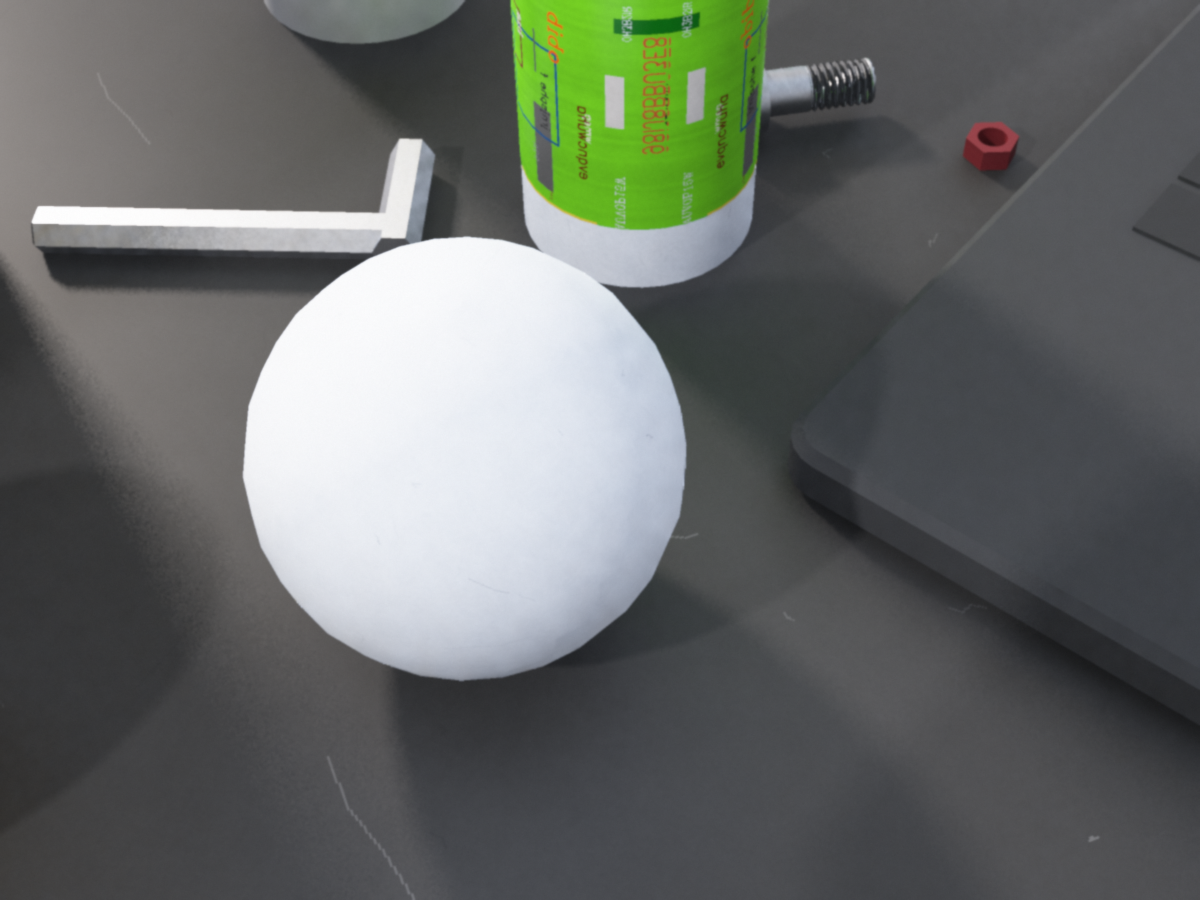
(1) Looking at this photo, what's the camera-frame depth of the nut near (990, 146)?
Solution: 13.5 inches.
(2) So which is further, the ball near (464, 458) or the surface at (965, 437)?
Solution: The surface at (965, 437).
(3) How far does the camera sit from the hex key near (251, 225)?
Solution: 12.8 inches.
